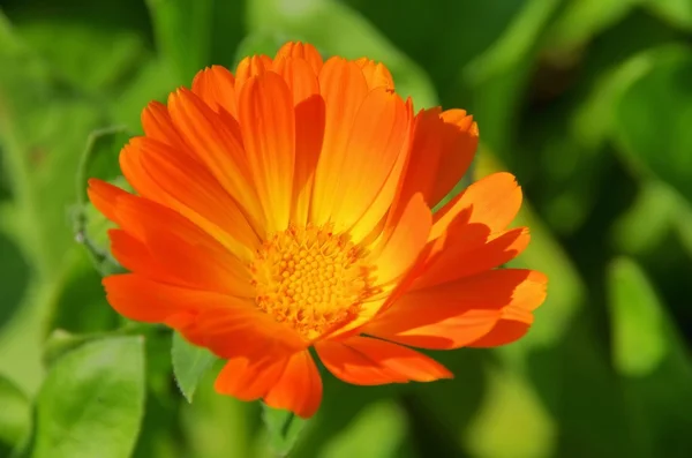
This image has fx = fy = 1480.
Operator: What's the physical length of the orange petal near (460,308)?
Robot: 0.022 meters
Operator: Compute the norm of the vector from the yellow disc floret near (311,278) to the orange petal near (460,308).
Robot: 0.031 meters
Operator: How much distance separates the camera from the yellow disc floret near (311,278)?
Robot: 0.196 meters
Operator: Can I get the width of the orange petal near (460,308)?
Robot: 0.007 meters
